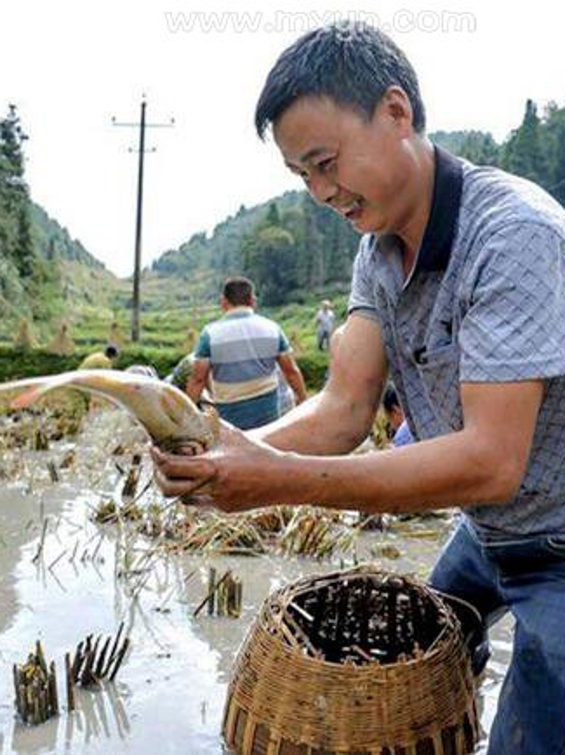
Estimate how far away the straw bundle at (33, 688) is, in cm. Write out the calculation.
Opposite edges: (35, 641), (42, 723)
Real size: about 26.5 cm
Apparent size = sqrt((42 - 35)^2 + (723 - 641)^2) = 82 px
Focal length: about 840 px
Depth = focal length * real size / apparent size = 840 * 26.5 / 82 = 271.5 cm
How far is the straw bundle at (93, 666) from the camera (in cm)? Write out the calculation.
Opposite edges: (124, 623), (69, 709)
Real size: about 36.0 cm
Apparent size = sqrt((124 - 69)^2 + (709 - 623)^2) = 102 px
Depth = focal length * real size / apparent size = 840 * 36.0 / 102 = 296.5 cm
